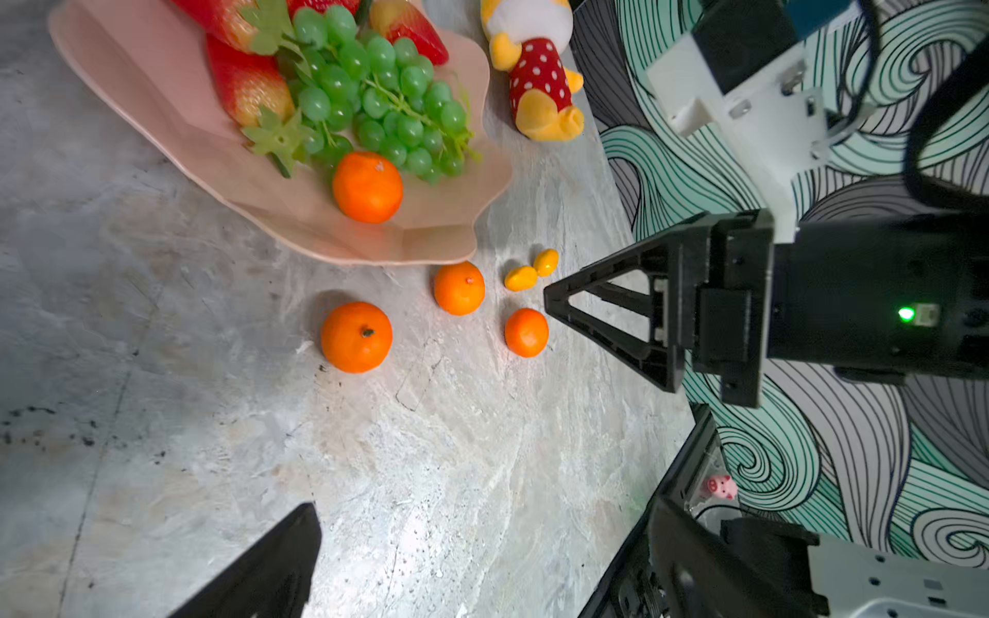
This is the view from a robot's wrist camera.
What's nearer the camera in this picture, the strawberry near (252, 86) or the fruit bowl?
fruit bowl
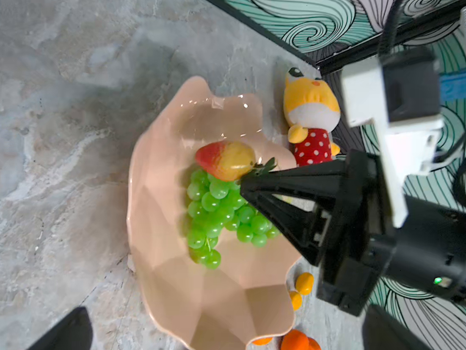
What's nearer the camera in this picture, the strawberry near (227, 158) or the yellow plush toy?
strawberry
